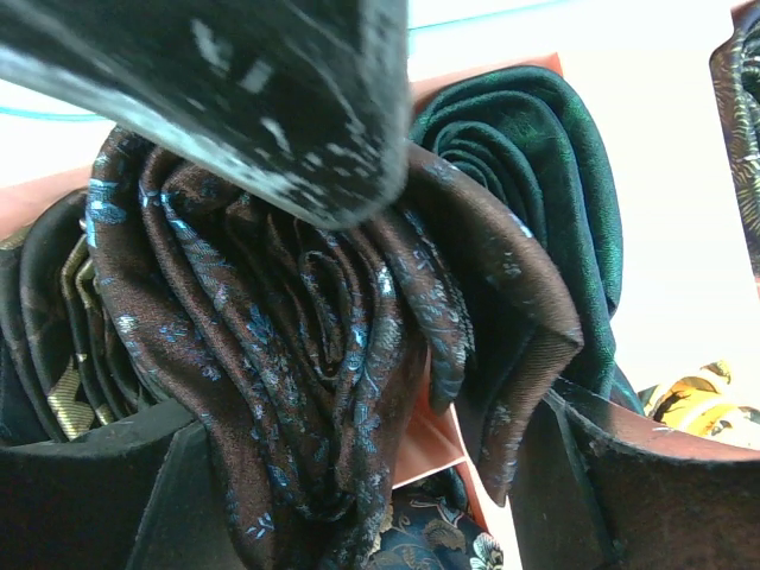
* **sideways alignment to the fabric at pixel column 286, row 329:** 2 centimeters to the left
